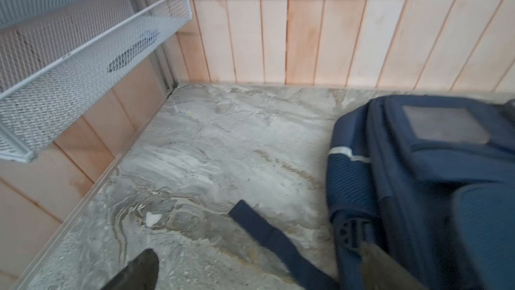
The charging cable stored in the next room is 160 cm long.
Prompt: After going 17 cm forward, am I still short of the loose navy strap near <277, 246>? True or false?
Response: false

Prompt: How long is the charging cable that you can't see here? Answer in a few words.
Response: 160 cm

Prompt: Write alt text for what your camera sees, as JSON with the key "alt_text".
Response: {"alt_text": "A navy backpack on a marbled grey surface beside a white mesh rack, with wood panelling behind"}

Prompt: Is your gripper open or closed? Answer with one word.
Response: Open

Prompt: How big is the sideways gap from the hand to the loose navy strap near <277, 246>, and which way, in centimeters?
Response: 2.1 right

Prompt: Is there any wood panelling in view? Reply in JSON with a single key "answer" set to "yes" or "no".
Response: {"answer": "yes"}

